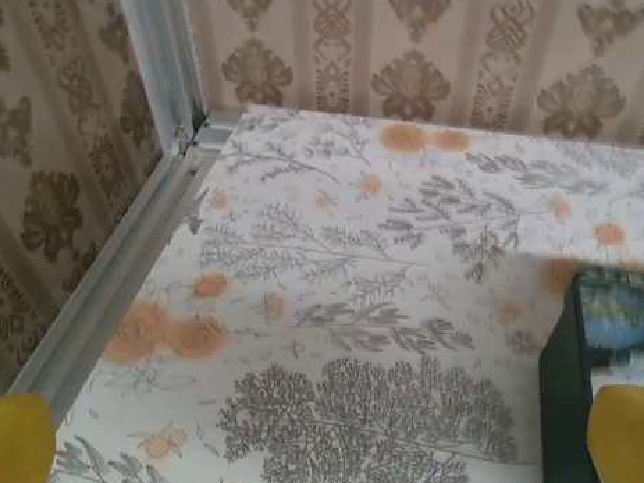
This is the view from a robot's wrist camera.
To bring the tool in line with the box at (637,340), nudge it right.
Only counting the approach direction, the box at (637,340) is forward of the fingertip plane by 5 in.
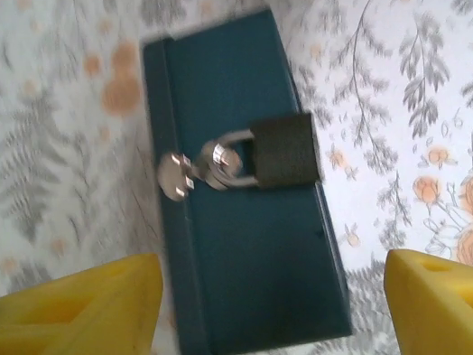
To bring the tool in line with the box at (236,268), nudge it left.
Only counting the approach direction, the box at (236,268) is forward of the fingertip plane by 2 in.
